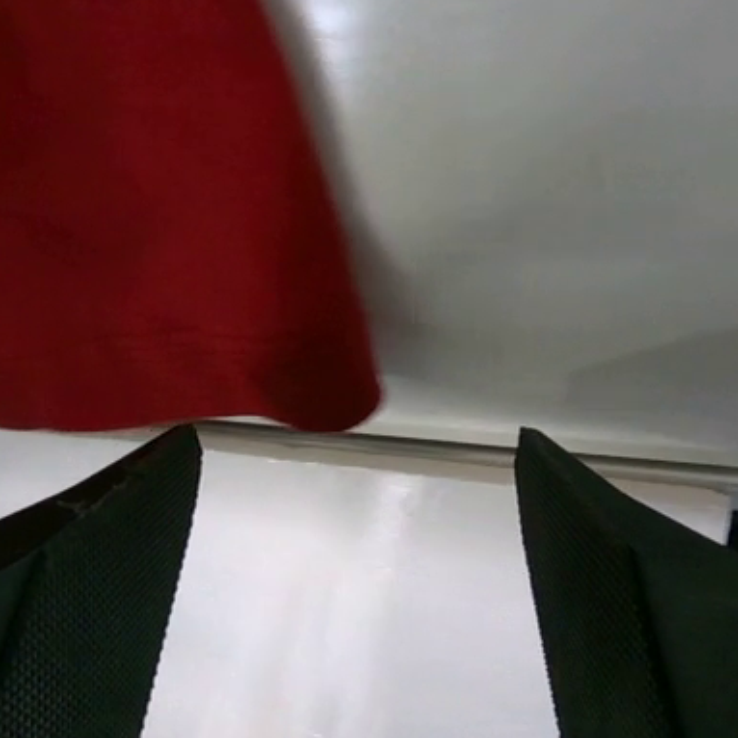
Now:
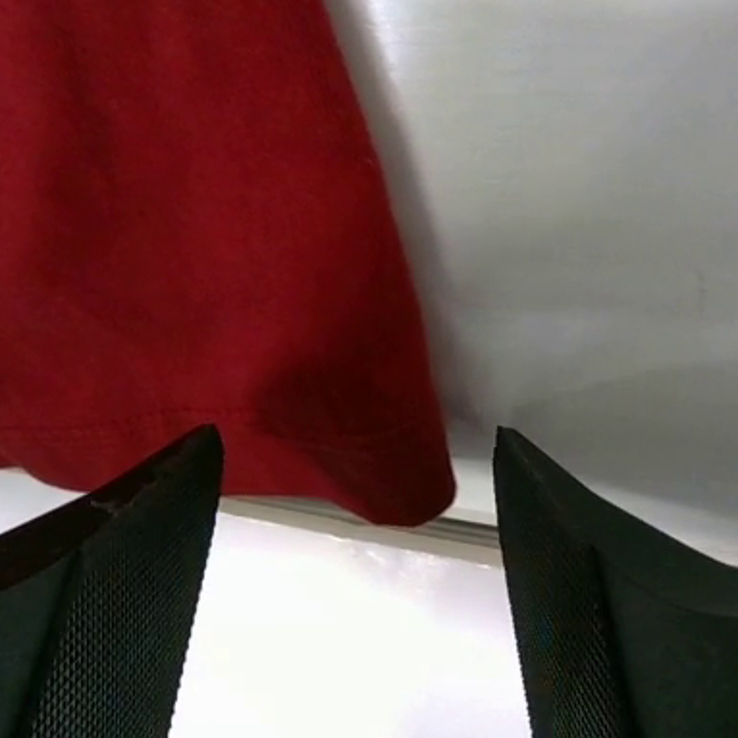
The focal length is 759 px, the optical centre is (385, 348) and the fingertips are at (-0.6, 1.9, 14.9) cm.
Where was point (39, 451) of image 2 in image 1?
out of view
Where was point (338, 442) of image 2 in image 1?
[268, 353]
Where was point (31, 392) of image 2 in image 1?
out of view
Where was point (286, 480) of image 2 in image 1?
[219, 398]
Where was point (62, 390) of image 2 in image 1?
out of view
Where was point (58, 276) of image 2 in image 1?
out of view
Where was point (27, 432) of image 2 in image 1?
out of view
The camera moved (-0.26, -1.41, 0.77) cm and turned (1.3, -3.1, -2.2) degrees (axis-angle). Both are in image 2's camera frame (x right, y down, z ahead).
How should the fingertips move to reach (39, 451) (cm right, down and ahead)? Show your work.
Match in image 1: out of view, so can't triangulate
Depth ~ 18.3 cm
Right of the camera = (x - centre x) * depth / focal length = (39 - 385) * 18.3 / 759 = -8.3 cm
Down from the camera = (y - centre y) * depth / focal length = (451 - 348) * 18.3 / 759 = 2.5 cm
From the fingertips = (right, down, depth) - fingertips = (-8.3, 2.5, 18.3) - (-0.6, 1.9, 14.9) = (-7.7, 0.6, 3.4) cm
Between the fingers? no
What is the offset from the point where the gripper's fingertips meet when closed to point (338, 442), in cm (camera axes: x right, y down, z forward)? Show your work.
Match in image 1: (268, 353)
Lens distortion: small
With the camera's turn undone = (268, 353) rotated by (-1.3, 3.1, 2.2) degrees = (309, 366)
Shift in y = 366 - 442 = -76 px
Pixels from centre = 366 - 348 = 18 px
Depth = (focal length * move down - pixels from centre * move ahead) / shift = (759 * (-1.41) - 18 * 0.77) / (-76) = (-1070.19 - 13.86) / (-76) = -1084.05 / (-76) = 14.3 cm
Right of the camera = (x - centre x) * depth / focal length = (338 - 385) * 14.3 / 759 = -0.9 cm
Down from the camera = (y - centre y) * depth / focal length = (442 - 348) * 14.3 / 759 = 1.8 cm
From the fingertips = (right, down, depth) - fingertips = (-0.9, 1.8, 14.3) - (-0.6, 1.9, 14.9) = (-0.3, -0.1, -0.6) cm
Between the fingers? yes
